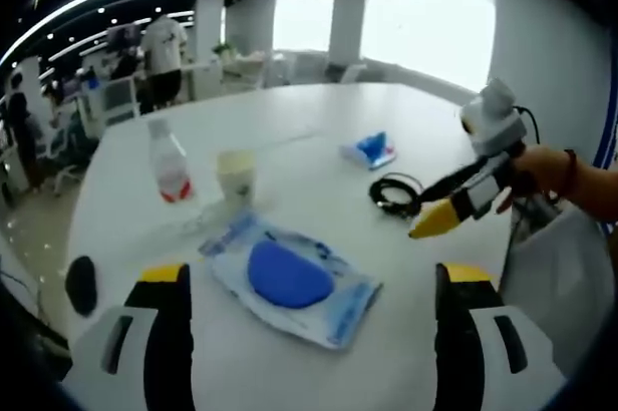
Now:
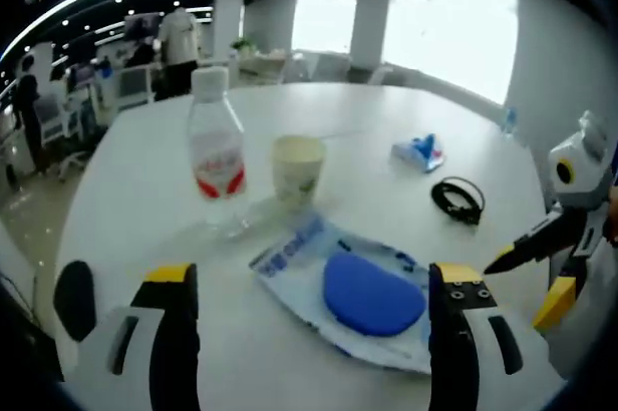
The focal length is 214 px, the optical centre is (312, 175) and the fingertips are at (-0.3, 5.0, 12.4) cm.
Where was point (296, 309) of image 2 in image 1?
[226, 281]
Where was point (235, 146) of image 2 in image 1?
[180, 166]
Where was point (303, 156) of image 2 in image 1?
[235, 167]
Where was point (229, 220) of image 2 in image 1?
[187, 218]
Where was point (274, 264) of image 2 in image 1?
[215, 249]
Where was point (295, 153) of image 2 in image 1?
[229, 165]
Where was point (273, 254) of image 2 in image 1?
[214, 242]
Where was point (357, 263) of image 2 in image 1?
[277, 249]
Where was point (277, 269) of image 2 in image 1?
[217, 252]
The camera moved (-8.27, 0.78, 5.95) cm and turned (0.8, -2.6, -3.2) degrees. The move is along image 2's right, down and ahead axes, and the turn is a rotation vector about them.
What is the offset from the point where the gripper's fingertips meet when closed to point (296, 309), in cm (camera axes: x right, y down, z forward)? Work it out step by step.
Match in image 1: (226, 281)
Lens distortion: too large to triangulate
Depth by eye ≈ 15.3 cm
Right of the camera ≈ -1.3 cm
Down from the camera ≈ 11.2 cm
From the fingertips = (right, down, depth) − fingertips = (-1.3, 11.2, 15.3) − (-0.3, 5.0, 12.4) = (-1.0, 6.2, 2.9) cm
Would the fingertips close on that exact spot? no
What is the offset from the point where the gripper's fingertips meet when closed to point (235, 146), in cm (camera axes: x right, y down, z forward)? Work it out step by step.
Match in image 1: (180, 166)
Lens distortion: too large to triangulate
Depth by eye ≈ 17.2 cm
Right of the camera ≈ -6.5 cm
Down from the camera ≈ -2.5 cm
From the fingertips = (right, down, depth) − fingertips = (-6.5, -2.5, 17.2) − (-0.3, 5.0, 12.4) = (-6.2, -7.5, 4.8) cm
Would the fingertips close on that exact spot? no
